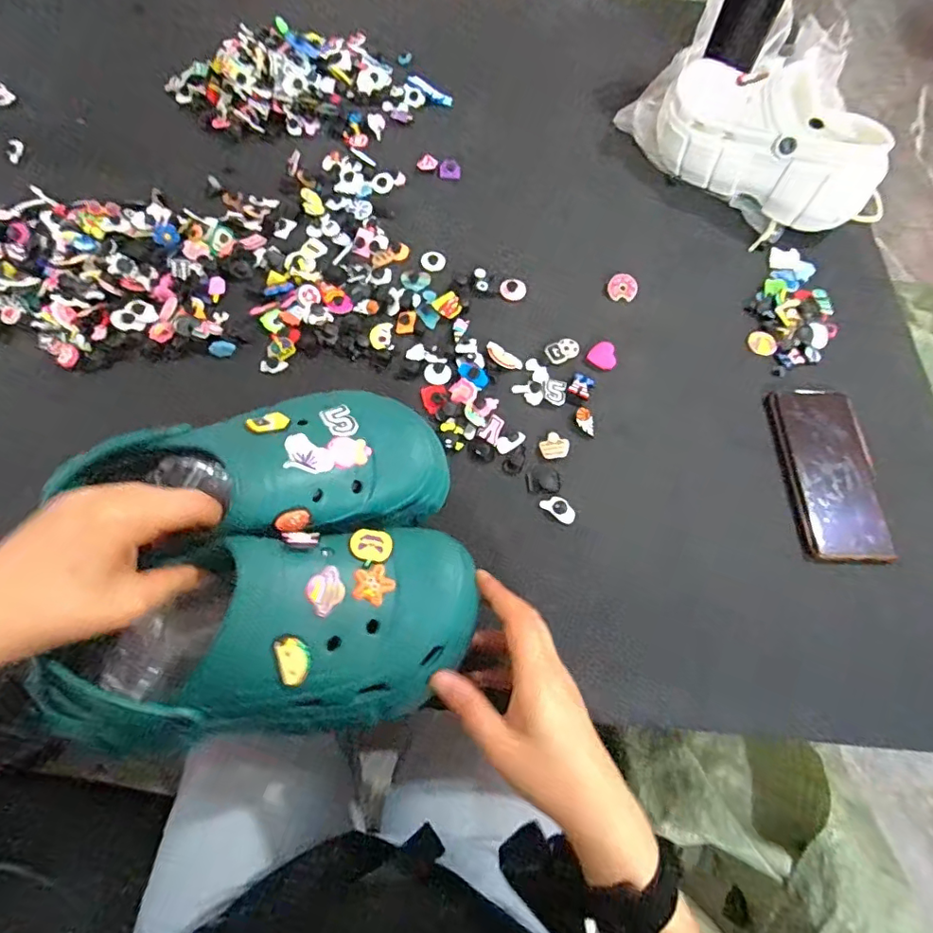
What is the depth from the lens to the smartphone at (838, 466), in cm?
46.3
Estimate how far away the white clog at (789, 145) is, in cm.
57.7
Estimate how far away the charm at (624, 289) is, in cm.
55.1
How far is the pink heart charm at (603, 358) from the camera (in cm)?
51.1
